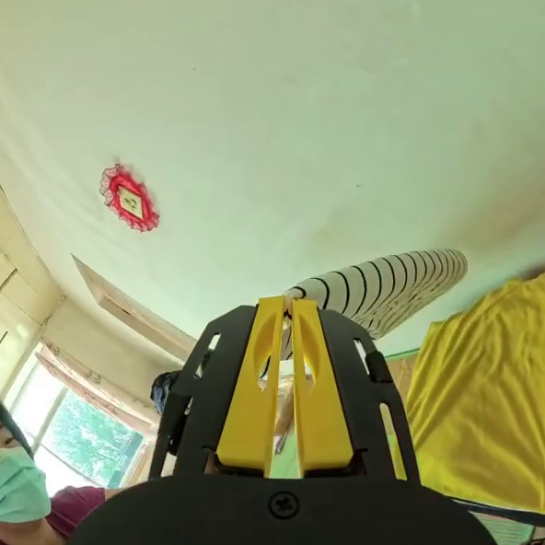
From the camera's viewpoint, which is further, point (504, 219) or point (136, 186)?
point (136, 186)

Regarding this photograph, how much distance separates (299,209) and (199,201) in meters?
0.304

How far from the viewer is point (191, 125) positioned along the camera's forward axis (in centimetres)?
54.6

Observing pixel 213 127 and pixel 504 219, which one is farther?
pixel 213 127

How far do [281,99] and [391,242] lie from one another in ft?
1.249

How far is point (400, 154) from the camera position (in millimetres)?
411

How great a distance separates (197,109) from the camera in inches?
20.02

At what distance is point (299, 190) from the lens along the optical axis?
56.4 centimetres

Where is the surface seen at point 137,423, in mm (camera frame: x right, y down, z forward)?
(-1964, 2070, 2952)

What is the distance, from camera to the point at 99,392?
114.17 inches

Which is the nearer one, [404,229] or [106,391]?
[404,229]

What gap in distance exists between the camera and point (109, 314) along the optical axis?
256.1 cm

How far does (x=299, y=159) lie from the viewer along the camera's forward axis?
51.1cm

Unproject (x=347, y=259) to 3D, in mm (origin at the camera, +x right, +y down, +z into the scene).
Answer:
(193, -37, 646)

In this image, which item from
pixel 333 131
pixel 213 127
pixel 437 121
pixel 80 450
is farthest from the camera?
pixel 80 450

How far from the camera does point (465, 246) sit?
0.464m

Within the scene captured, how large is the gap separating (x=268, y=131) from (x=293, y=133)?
0.176ft

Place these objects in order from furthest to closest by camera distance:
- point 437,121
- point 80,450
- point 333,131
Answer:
point 80,450 > point 333,131 > point 437,121

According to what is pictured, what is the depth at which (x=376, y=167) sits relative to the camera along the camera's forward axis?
0.451 meters

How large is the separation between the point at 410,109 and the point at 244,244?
0.558 meters

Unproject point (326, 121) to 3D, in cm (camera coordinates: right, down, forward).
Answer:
(9.6, -28.1, 43.1)

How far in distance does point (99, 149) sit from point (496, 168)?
42.18 inches

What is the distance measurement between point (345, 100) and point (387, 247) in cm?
33.0
